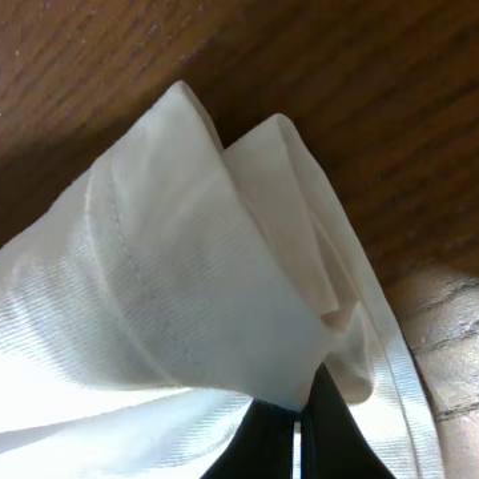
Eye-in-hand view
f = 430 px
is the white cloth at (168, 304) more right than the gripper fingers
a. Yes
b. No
b
